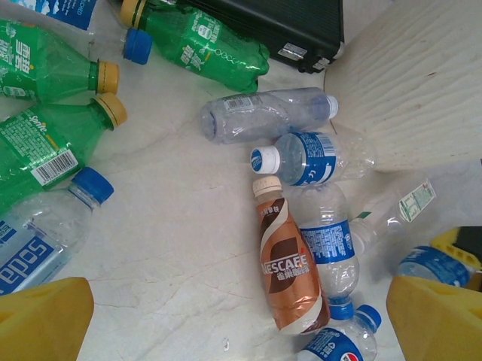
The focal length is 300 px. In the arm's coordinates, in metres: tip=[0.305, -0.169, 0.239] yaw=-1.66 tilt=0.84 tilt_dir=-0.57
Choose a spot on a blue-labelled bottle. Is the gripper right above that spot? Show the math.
Blue-labelled bottle: at (46, 227)
Spot straight below the gripper: (133, 272)
Offset right in the picture: about -0.071 m
Offset up in the picture: about 0.033 m
Picture right, in the arm's axes = (cos(yaw), sin(yaw)) = (cos(-1.66), sin(-1.66)) = (-0.089, -0.996)
Picture up, in the arm's axes = (-sin(yaw), cos(yaw)) = (0.996, -0.089)
Move = offset right * picture right + offset up * picture up = -0.071 * (-0.089, -0.996) + 0.033 * (0.996, -0.089) = (0.039, 0.068) m
Goal = tip + move = (0.305, -0.169) + (0.039, 0.068) = (0.344, -0.101) m
Length of the move = sqrt(0.039^2 + 0.068^2) = 0.078 m
Lined up (within 0.02 m)? 0.078 >= 0.02, so no
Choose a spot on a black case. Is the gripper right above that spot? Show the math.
Black case: at (300, 30)
Spot straight below the gripper: (133, 272)
Offset right in the picture: about 0.157 m
Offset up in the picture: about 0.275 m
Picture right, in the arm's axes = (cos(yaw), sin(yaw)) = (cos(-1.66), sin(-1.66)) = (-0.089, -0.996)
Picture up, in the arm's axes = (-sin(yaw), cos(yaw)) = (0.996, -0.089)
Move = offset right * picture right + offset up * picture up = 0.157 * (-0.089, -0.996) + 0.275 * (0.996, -0.089) = (0.260, -0.181) m
Goal = tip + move = (0.305, -0.169) + (0.260, -0.181) = (0.565, -0.350) m
Length of the move = sqrt(0.260^2 + (-0.181)^2) = 0.317 m
Lined up (within 0.02 m)? 0.317 >= 0.02, so no
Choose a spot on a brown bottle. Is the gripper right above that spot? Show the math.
Brown bottle: at (295, 295)
Spot straight below the gripper: (133, 272)
Offset right in the picture: about 0.146 m
Offset up in the picture: about -0.024 m
Picture right, in the arm's axes = (cos(yaw), sin(yaw)) = (cos(-1.66), sin(-1.66)) = (-0.089, -0.996)
Picture up, in the arm's axes = (-sin(yaw), cos(yaw)) = (0.996, -0.089)
Move = offset right * picture right + offset up * picture up = 0.146 * (-0.089, -0.996) + (-0.024) * (0.996, -0.089) = (-0.037, -0.143) m
Goal = tip + move = (0.305, -0.169) + (-0.037, -0.143) = (0.268, -0.312) m
Length of the move = sqrt((-0.037)^2 + (-0.143)^2) = 0.148 m
Lined up (within 0.02 m)? 0.148 >= 0.02, so no
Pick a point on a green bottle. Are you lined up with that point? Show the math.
Green bottle: at (191, 39)
Spot straight below the gripper: (133, 272)
Offset right in the picture: about 0.028 m
Offset up in the picture: about 0.224 m
Picture right, in the arm's axes = (cos(yaw), sin(yaw)) = (cos(-1.66), sin(-1.66)) = (-0.089, -0.996)
Picture up, in the arm's axes = (-sin(yaw), cos(yaw)) = (0.996, -0.089)
Move = offset right * picture right + offset up * picture up = 0.028 * (-0.089, -0.996) + 0.224 * (0.996, -0.089) = (0.221, -0.048) m
Goal = tip + move = (0.305, -0.169) + (0.221, -0.048) = (0.526, -0.217) m
Length of the move = sqrt(0.221^2 + (-0.048)^2) = 0.226 m
Lined up (within 0.02 m)? 0.226 >= 0.02, so no
